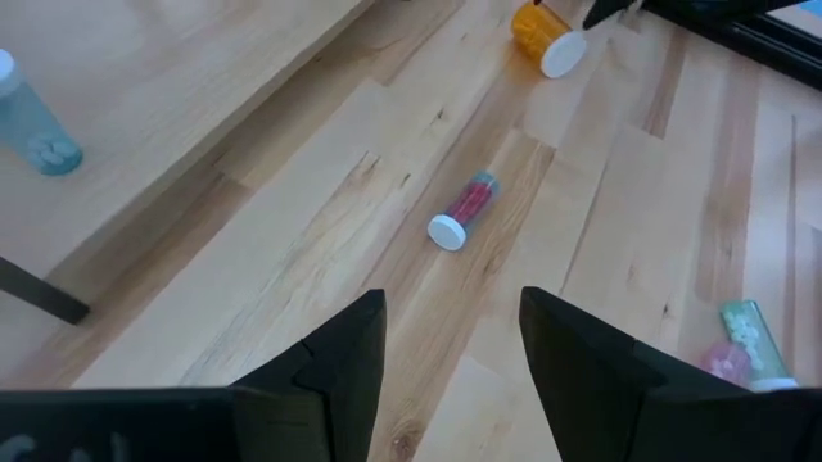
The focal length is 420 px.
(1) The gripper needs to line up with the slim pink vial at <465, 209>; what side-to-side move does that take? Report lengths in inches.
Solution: 1.0 to the right
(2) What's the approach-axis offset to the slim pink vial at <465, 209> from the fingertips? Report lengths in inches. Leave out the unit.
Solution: 7.3
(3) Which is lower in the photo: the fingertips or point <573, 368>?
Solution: point <573, 368>
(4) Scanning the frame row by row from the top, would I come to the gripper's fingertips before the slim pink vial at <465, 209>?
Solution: no
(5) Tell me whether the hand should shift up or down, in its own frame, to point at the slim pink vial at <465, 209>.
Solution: down
